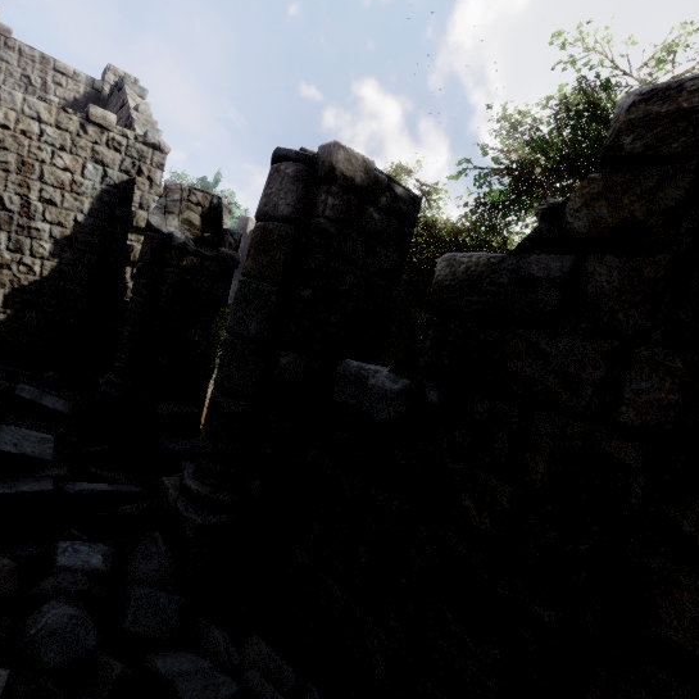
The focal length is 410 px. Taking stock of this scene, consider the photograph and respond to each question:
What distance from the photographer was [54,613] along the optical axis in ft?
9.80

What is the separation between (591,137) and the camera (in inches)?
143

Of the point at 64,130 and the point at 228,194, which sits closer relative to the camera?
the point at 64,130

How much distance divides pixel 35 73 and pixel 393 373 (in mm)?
22277

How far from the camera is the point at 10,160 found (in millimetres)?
10092

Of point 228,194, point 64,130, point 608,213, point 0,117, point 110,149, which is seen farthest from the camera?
point 228,194

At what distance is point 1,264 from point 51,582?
33.4ft

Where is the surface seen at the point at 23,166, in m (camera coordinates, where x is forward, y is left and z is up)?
(10.25, 8.12, 4.57)

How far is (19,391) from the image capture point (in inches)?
277

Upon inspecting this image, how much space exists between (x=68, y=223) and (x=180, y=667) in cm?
1176

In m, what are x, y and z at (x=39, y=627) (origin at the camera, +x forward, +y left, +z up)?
(2.90, 2.25, -2.02)

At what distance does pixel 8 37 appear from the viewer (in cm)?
1629

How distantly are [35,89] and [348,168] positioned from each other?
20.5 m

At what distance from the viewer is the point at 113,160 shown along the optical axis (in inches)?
449

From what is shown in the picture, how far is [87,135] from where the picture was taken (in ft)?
35.9

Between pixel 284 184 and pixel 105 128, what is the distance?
10083 mm

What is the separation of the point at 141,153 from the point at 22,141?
273cm

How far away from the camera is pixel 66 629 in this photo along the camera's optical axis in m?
2.97

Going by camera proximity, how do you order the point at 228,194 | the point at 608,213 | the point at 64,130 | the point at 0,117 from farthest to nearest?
the point at 228,194 → the point at 64,130 → the point at 0,117 → the point at 608,213

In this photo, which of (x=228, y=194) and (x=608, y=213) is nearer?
(x=608, y=213)

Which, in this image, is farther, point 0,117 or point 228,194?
point 228,194

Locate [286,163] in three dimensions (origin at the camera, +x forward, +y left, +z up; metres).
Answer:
(4.16, 0.63, 1.86)

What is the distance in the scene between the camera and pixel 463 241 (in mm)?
6823
